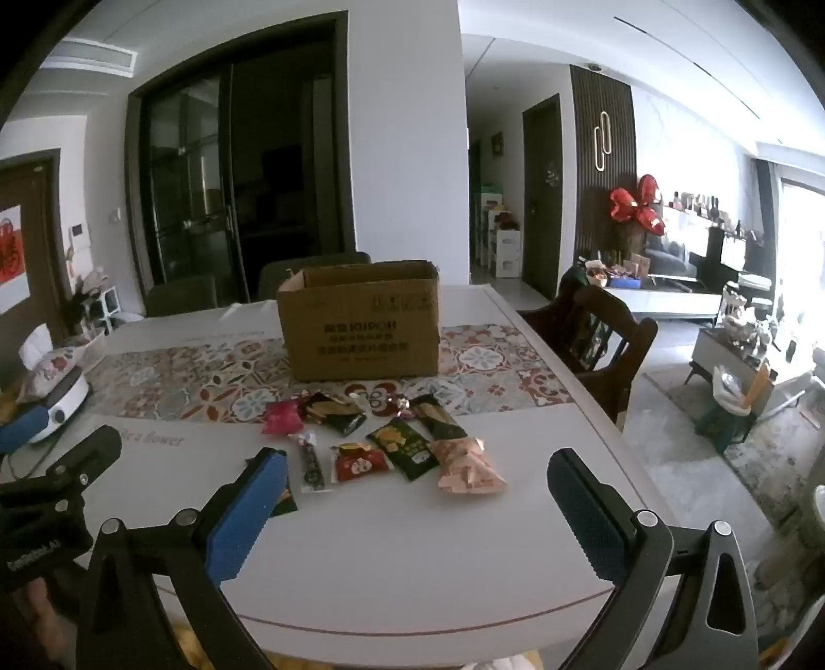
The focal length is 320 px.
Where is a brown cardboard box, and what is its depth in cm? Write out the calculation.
Location: (350, 322)
Opposite edges: (281, 326), (438, 316)
Apparent size = sqrt((438 - 281)^2 + (326 - 316)^2) = 157 px
Physical size ≈ 22.4 cm
Distance = focal length * physical size / apparent size = 320 * 22.4 / 157 = 45.7 cm
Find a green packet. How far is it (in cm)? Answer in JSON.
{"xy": [402, 442], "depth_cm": 34.3}
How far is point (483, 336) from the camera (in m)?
0.600
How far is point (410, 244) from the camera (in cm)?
157.2
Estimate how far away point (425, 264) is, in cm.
53.5
